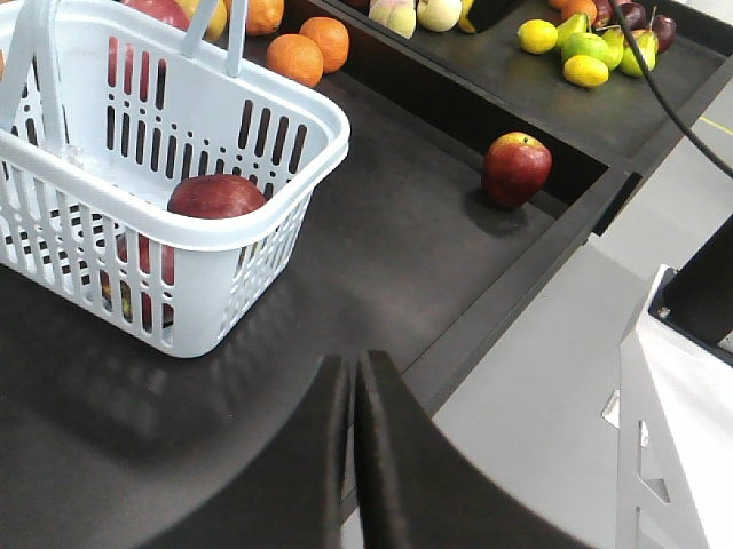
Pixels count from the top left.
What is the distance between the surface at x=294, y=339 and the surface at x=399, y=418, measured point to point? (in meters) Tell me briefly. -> Around 0.375 m.
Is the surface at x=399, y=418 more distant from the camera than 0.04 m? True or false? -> True
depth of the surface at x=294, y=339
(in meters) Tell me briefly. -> Looks like 0.459 m.
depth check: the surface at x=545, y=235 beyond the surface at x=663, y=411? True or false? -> True
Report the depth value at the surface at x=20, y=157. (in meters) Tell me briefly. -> About 0.313 m from the camera.
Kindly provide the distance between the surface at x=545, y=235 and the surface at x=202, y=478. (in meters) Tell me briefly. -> I get 0.357 m.
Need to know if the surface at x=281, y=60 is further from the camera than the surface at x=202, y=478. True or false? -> True
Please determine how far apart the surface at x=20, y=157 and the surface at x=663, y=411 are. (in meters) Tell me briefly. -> The distance is about 0.453 m.
